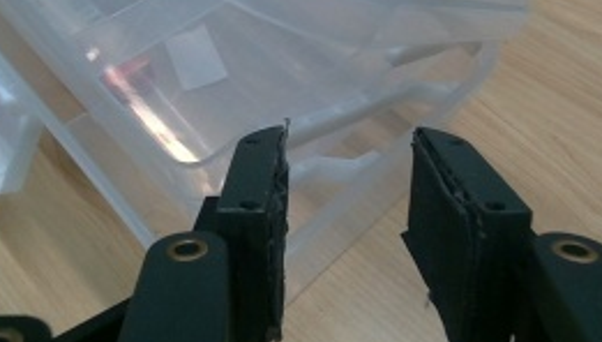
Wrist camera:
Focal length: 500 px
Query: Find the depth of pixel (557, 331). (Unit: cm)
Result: 6.4 cm
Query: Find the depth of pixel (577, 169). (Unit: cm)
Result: 32.1 cm
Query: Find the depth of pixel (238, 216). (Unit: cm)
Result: 7.8 cm
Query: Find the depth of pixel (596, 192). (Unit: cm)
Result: 31.3 cm
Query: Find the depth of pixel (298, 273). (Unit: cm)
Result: 27.8 cm
